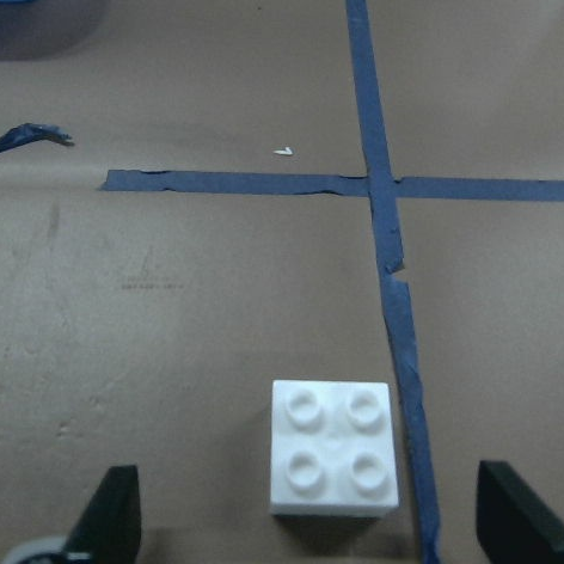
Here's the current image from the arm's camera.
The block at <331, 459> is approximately 0.031 m in width.
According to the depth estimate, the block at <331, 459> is 0.140 m from the camera.
